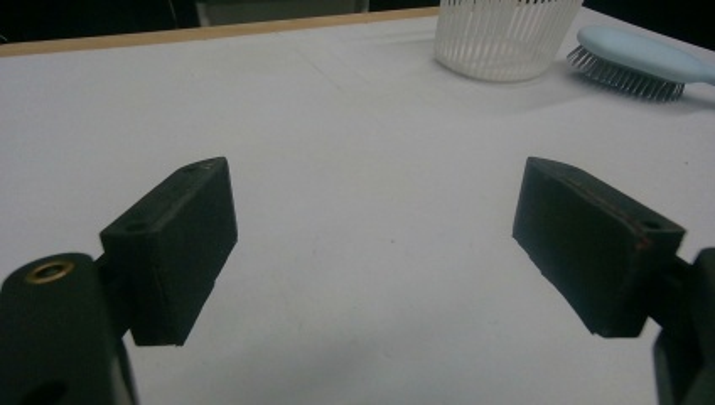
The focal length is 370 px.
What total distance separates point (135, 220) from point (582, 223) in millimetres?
94

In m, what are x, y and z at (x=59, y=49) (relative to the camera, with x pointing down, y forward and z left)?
(-0.149, 0.354, 0.290)

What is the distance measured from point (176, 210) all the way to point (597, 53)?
0.415 m

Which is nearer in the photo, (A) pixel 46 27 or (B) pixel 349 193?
(B) pixel 349 193

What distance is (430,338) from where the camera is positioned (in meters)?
0.155

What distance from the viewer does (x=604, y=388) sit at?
0.146 metres

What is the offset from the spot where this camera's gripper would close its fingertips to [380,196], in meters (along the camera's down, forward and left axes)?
(0.001, 0.113, -0.009)

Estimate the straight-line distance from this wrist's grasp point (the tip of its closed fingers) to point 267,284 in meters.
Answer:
0.085

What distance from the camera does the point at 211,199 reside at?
0.088 meters

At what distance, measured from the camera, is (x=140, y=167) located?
21.7cm

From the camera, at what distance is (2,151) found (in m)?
0.217

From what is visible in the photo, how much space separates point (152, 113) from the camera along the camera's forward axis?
26.3 centimetres

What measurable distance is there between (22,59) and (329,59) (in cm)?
26.3

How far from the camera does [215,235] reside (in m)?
0.090

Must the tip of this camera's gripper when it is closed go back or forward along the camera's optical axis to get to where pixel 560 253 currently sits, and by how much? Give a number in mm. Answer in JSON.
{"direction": "back", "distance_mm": 19}

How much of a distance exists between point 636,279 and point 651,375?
0.399 ft

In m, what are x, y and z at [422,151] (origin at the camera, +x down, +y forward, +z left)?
(-0.037, 0.261, -0.046)

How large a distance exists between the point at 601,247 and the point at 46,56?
1.403 ft

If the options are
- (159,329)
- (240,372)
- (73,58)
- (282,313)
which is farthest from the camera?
(73,58)

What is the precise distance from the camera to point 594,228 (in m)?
0.078

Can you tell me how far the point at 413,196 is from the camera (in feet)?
0.733

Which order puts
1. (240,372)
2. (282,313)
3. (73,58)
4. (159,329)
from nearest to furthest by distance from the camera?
(159,329)
(240,372)
(282,313)
(73,58)

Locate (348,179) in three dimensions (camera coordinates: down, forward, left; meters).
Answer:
(-0.015, 0.229, 0.006)

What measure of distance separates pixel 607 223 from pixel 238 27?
0.503 m

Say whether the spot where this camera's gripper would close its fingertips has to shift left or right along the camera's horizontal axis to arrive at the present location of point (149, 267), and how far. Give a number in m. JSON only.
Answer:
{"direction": "left", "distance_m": 0.043}

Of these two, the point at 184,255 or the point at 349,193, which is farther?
the point at 349,193
